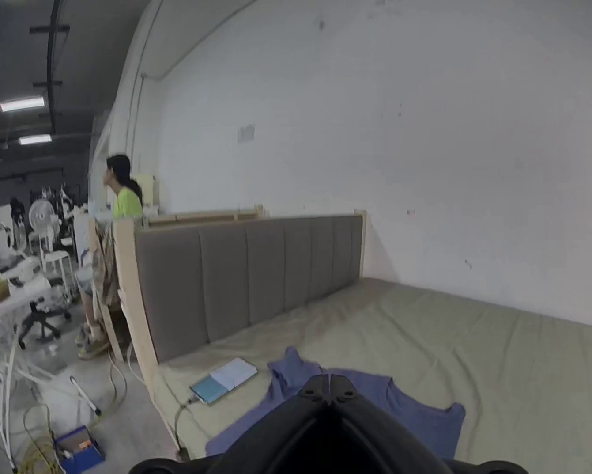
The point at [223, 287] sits 70.6cm from the camera.
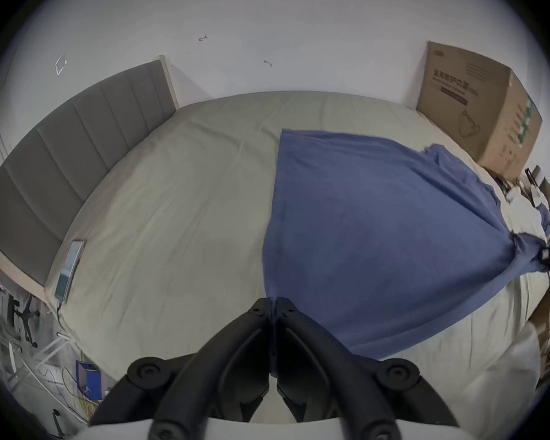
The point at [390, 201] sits 25.3cm from the camera.
